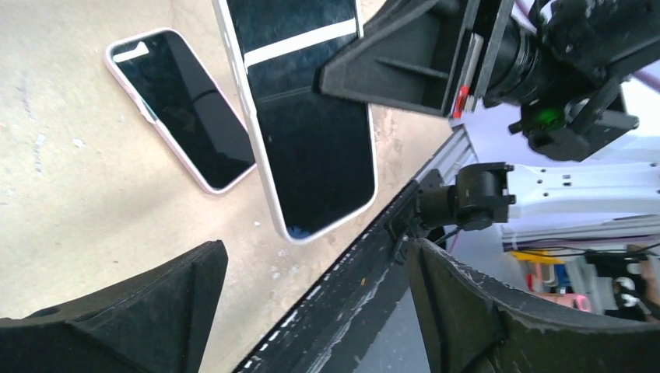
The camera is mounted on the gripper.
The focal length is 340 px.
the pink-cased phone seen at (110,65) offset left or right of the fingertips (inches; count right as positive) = -7
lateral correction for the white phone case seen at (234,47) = left
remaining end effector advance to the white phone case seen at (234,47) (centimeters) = 6
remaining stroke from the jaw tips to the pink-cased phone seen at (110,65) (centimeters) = 18
